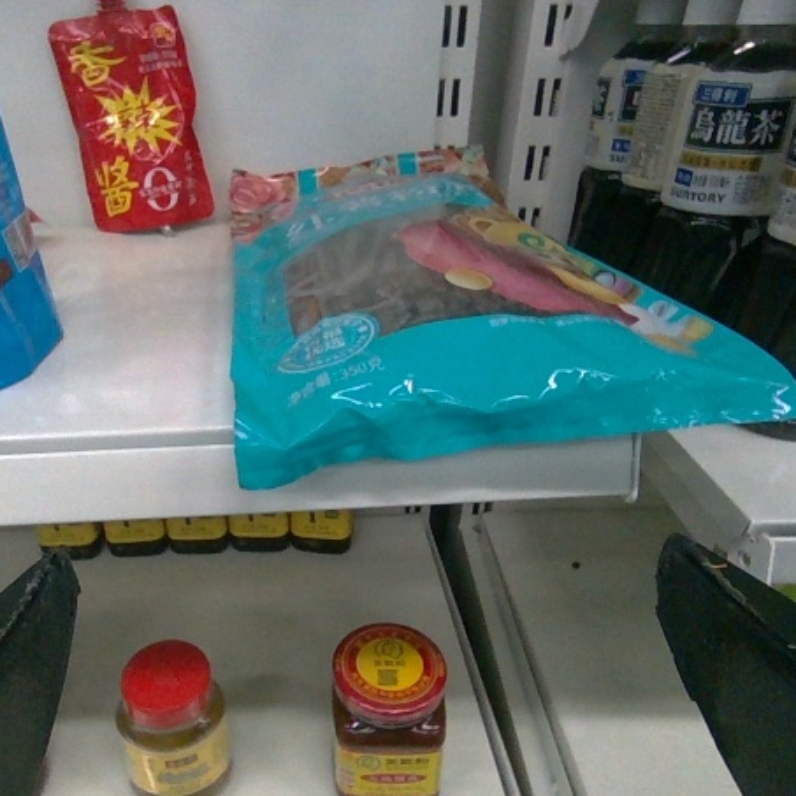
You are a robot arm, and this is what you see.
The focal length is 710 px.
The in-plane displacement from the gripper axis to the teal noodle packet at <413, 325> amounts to 4 centimetres right and 4 centimetres down.
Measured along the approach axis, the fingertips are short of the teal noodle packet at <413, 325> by 19 centimetres.
